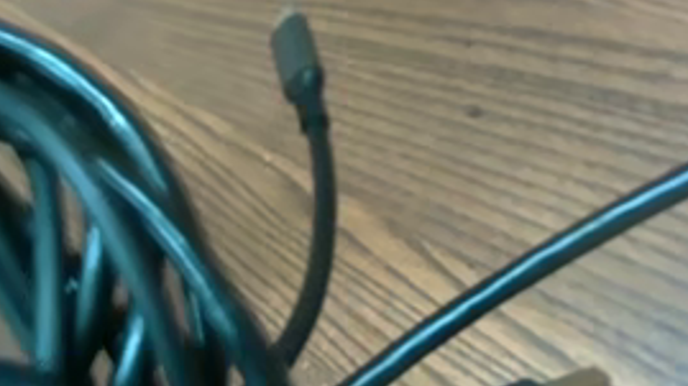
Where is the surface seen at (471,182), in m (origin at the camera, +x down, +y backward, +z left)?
(-0.003, -0.328, -0.048)

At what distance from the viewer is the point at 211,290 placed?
0.339 feet

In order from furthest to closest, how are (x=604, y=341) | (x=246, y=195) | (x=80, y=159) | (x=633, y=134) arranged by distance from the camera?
(x=246, y=195) > (x=633, y=134) > (x=604, y=341) > (x=80, y=159)

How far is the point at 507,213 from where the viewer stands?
1.032ft

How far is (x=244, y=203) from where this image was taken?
0.368m

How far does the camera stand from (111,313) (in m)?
0.103

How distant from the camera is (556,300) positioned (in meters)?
0.288

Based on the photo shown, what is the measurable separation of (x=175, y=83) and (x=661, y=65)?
233 mm

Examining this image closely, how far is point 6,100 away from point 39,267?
0.072 feet

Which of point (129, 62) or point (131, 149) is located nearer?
point (131, 149)

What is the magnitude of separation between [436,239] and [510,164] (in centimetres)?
4.0

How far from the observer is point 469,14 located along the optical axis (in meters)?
0.376

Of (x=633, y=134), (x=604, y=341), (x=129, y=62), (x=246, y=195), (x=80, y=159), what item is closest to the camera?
(x=80, y=159)

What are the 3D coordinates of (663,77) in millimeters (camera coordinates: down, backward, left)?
(-41, -320, -115)

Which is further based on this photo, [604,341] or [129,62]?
[129,62]

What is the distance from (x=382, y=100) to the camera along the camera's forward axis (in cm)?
36.9

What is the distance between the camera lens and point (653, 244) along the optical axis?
28.7cm

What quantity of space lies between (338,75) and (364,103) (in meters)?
0.024

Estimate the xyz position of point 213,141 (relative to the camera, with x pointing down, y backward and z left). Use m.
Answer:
(-0.024, -0.398, 0.063)

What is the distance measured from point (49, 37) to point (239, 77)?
0.166 m

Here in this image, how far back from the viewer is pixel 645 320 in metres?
0.273

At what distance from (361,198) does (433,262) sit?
4.6 cm
